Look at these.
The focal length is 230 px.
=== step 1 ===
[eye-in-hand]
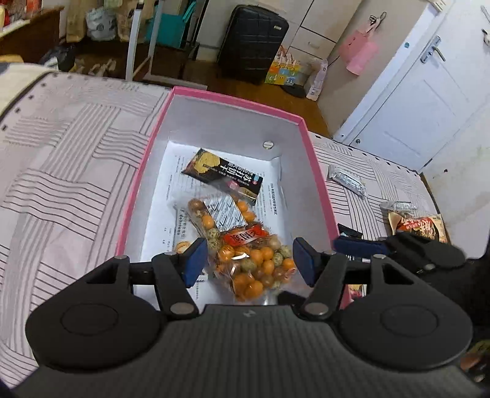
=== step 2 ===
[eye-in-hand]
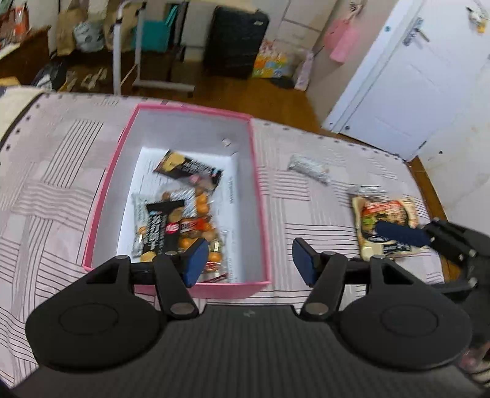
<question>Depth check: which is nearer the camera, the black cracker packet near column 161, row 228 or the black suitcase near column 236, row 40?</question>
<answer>black cracker packet</answer>
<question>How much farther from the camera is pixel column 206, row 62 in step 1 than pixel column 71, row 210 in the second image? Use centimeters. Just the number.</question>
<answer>121.3</answer>
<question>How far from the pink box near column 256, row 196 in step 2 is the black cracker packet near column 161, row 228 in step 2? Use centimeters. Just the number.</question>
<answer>13.7</answer>
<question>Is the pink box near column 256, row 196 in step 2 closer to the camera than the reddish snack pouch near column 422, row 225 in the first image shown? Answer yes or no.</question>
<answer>yes</answer>
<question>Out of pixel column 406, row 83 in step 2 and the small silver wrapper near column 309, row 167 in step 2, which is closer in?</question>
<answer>small silver wrapper near column 309, row 167 in step 2</answer>
